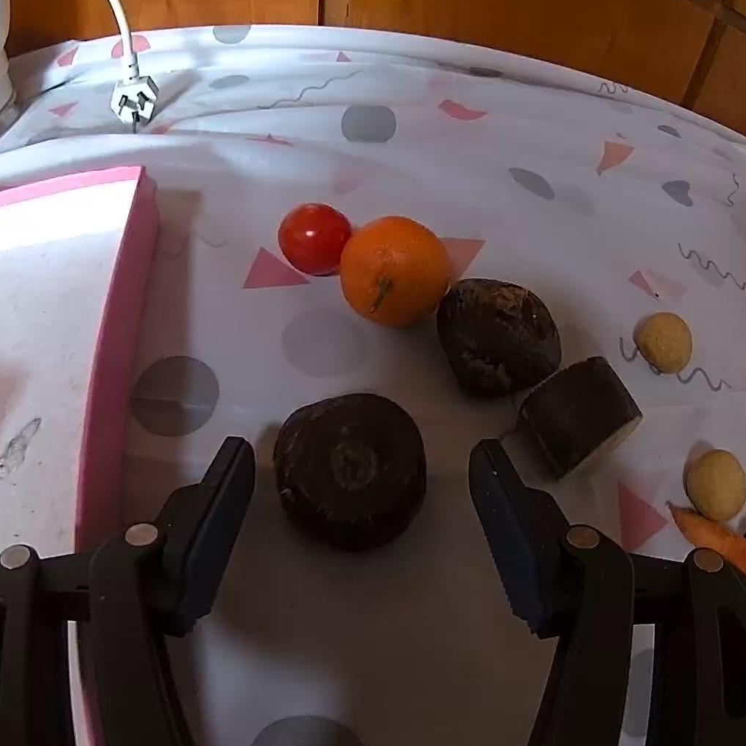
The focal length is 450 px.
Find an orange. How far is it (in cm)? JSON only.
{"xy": [394, 266], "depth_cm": 14.9}
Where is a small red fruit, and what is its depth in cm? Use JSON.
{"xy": [312, 233], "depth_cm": 16.6}
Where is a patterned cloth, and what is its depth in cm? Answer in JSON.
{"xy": [574, 186], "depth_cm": 25.1}
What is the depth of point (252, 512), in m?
0.121
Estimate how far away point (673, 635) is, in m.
0.050
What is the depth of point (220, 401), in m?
0.142
